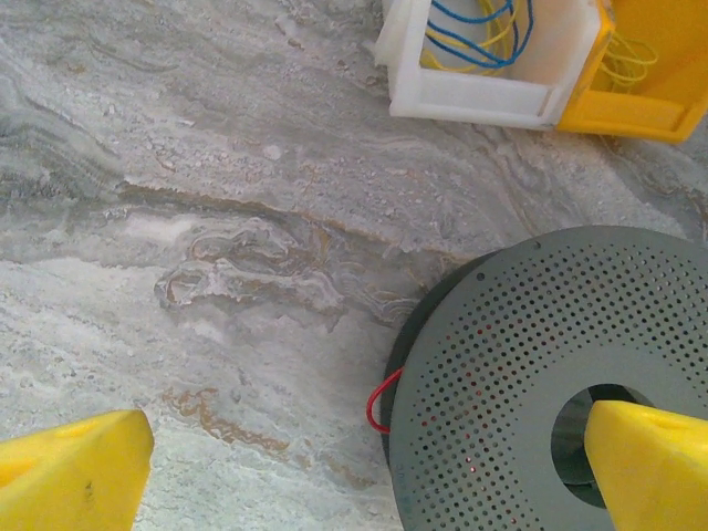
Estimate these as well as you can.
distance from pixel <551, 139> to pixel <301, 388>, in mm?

263 mm

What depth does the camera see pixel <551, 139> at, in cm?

33.5 cm

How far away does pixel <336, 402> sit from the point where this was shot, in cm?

24.9 cm

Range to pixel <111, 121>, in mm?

250 mm

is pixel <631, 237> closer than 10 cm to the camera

nope

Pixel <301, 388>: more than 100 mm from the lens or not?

yep

